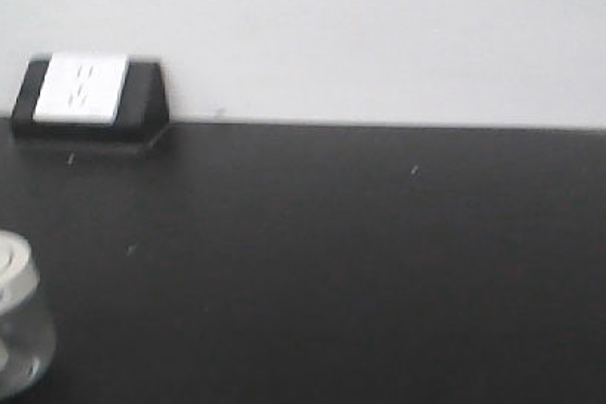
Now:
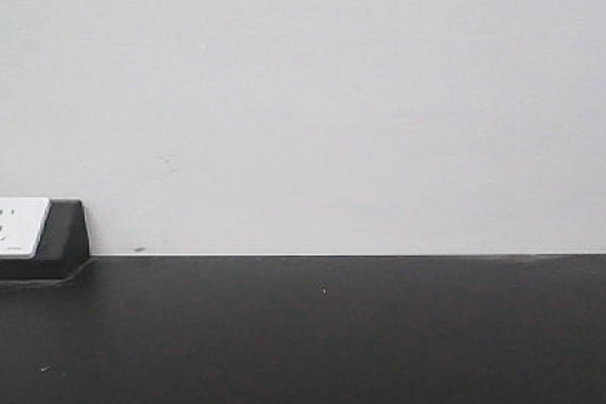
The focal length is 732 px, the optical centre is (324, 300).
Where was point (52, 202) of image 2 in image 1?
[131, 62]
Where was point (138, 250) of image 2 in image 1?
[220, 111]
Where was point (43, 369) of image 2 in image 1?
[130, 249]
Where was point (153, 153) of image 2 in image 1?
[235, 7]
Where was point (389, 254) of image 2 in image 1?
[485, 125]
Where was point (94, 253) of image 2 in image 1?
[174, 116]
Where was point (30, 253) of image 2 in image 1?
[111, 118]
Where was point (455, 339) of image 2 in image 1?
[554, 233]
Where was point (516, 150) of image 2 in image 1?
out of view
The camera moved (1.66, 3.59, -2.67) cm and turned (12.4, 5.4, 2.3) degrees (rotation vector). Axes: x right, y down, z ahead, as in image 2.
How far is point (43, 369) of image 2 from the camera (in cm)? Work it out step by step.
In image 1: (130, 249)
Lens distortion: small
Corrected for the turn = (130, 249) rotated by (-12.4, -5.4, -2.3) degrees = (53, 419)
Shift in y = 419 − 369 = 50 px
Pixels from centre = 419 − 300 = 119 px
Depth = (focal length × move down − pixels from centre × move ahead) / shift = (732 × 3.59 − 119 × (-2.67)) / 50 = (2627.88 − (-317.73)) / 50 = 2945.61 / 50 = 58.9 cm
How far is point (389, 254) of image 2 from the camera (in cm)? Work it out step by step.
In image 1: (485, 125)
Lens distortion: small
Corrected for the turn = (485, 125) rotated by (-12.4, -5.4, -2.3) degrees = (407, 283)
Shift in y = 283 − 254 = 29 px
Pixels from centre = 283 − 300 = -17 px
Depth = (focal length × move down − pixels from centre × move ahead) / shift = (732 × 3.59 − (-17) × (-2.67)) / 29 = (2627.88 − 45.39) / 29 = 2582.49 / 29 = 89.1 cm
